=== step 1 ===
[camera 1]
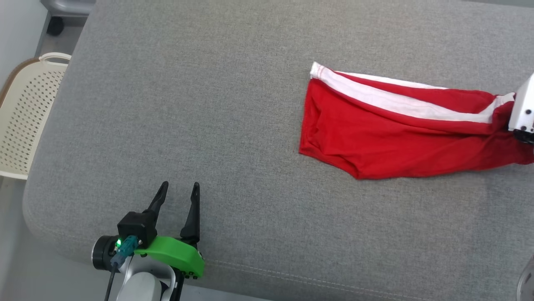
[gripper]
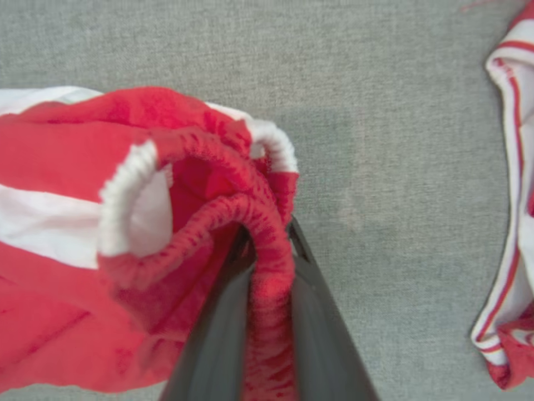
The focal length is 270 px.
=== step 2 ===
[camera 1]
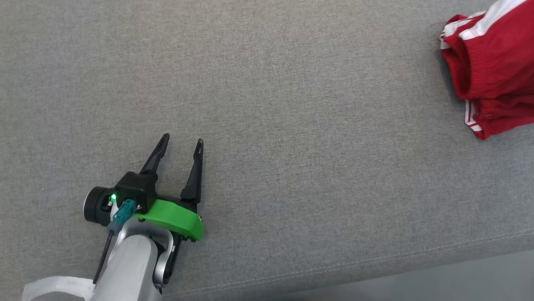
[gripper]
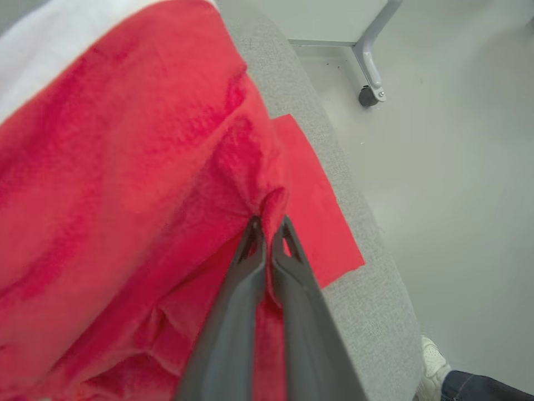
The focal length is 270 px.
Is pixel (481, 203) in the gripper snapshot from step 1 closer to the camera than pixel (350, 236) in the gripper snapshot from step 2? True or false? true
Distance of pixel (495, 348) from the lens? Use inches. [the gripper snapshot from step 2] roughly 28.3 in
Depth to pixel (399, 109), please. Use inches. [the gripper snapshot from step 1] roughly 4.9 in
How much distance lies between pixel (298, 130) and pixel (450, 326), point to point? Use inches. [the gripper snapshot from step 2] roughly 29.0 in
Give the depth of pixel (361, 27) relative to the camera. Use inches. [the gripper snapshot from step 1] roughly 4.6 in
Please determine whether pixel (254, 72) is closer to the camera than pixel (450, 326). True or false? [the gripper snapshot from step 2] true
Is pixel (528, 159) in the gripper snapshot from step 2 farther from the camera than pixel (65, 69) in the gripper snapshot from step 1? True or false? true
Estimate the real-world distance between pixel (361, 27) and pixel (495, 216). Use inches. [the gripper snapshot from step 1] roughly 4.3 in
